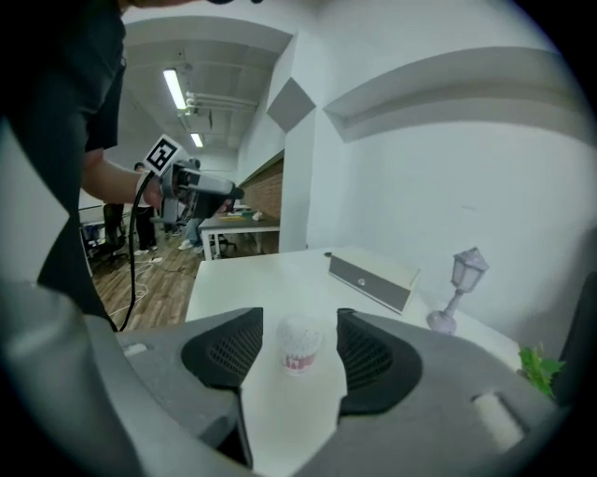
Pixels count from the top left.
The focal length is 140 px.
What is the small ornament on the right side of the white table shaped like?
A street lamp
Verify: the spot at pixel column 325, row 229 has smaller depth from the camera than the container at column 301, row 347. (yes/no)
No
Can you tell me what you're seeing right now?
My gripper's two dark jaws are on either side of a small whitish object with red markings over a white table, with a box, a lamp-post ornament and some green leaves to the right, and a person holding a device on the left.
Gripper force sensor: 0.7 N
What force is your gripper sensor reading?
0.7 N
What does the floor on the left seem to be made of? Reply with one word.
Wood
